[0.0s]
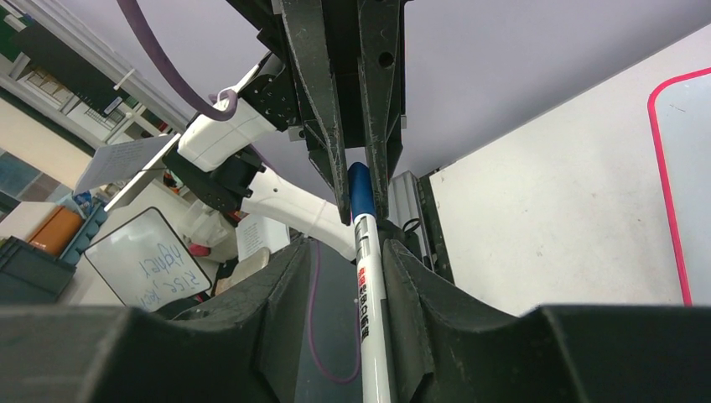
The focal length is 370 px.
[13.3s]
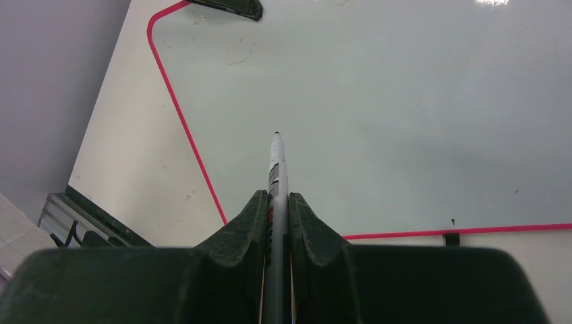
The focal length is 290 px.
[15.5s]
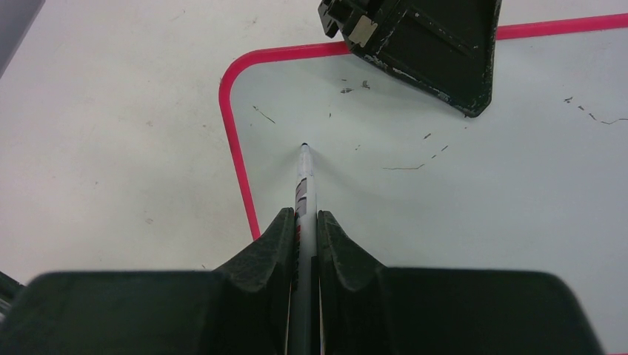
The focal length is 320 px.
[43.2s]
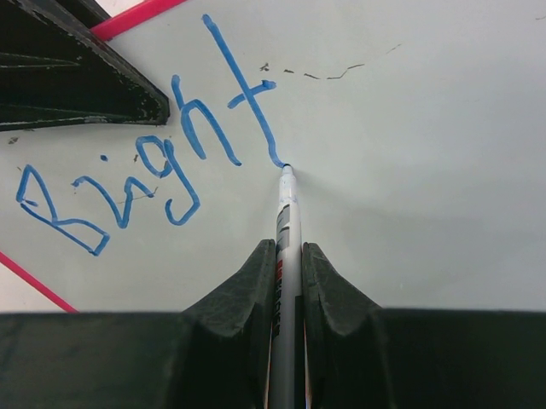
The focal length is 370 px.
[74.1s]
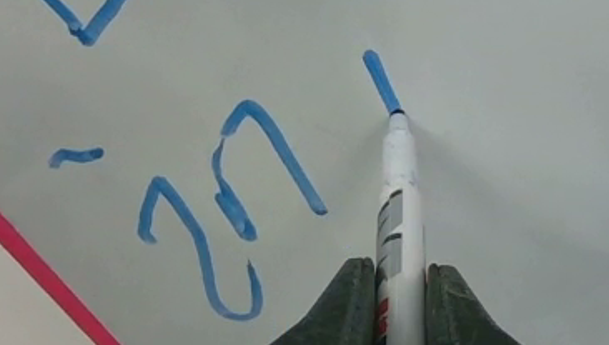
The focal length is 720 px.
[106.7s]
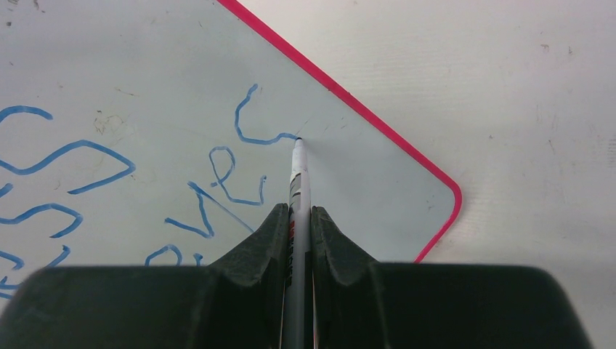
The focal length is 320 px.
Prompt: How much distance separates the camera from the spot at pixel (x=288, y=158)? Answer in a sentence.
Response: Judging by eye, the spot at pixel (x=288, y=158) is 6.9 in from the camera.

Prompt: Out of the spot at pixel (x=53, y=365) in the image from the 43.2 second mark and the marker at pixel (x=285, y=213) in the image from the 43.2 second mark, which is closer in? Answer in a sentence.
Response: Looking at the spot at pixel (x=53, y=365) in the image from the 43.2 second mark and the marker at pixel (x=285, y=213) in the image from the 43.2 second mark, what sits nearer the lens is the spot at pixel (x=53, y=365) in the image from the 43.2 second mark.

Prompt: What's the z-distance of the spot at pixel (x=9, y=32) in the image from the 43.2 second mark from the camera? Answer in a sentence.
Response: From where the picture was taken, the spot at pixel (x=9, y=32) in the image from the 43.2 second mark is about 5.0 in away.

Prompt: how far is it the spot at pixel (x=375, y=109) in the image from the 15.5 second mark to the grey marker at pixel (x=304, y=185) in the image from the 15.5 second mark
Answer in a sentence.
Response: The actual distance between the spot at pixel (x=375, y=109) in the image from the 15.5 second mark and the grey marker at pixel (x=304, y=185) in the image from the 15.5 second mark is close to 2.4 in.

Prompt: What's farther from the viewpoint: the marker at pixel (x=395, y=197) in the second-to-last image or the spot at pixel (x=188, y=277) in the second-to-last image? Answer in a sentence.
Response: For the marker at pixel (x=395, y=197) in the second-to-last image versus the spot at pixel (x=188, y=277) in the second-to-last image, the deeper object is the spot at pixel (x=188, y=277) in the second-to-last image.

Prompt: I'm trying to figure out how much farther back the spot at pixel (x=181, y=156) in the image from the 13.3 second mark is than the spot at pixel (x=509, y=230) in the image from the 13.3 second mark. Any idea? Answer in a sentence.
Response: The camera's distance to the spot at pixel (x=181, y=156) in the image from the 13.3 second mark is greater than its distance to the spot at pixel (x=509, y=230) in the image from the 13.3 second mark by 8.9 in.

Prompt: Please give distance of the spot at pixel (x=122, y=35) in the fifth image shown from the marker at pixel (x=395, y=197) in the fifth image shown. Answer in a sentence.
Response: The distance separating the spot at pixel (x=122, y=35) in the fifth image shown and the marker at pixel (x=395, y=197) in the fifth image shown is roughly 2.8 in.

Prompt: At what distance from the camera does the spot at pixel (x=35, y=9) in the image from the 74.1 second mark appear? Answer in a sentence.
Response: Judging by eye, the spot at pixel (x=35, y=9) in the image from the 74.1 second mark is 6.6 in from the camera.

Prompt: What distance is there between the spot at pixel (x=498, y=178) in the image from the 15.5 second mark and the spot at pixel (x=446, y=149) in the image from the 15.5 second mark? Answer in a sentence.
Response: The 3D distance between the spot at pixel (x=498, y=178) in the image from the 15.5 second mark and the spot at pixel (x=446, y=149) in the image from the 15.5 second mark comes to 1.6 in.

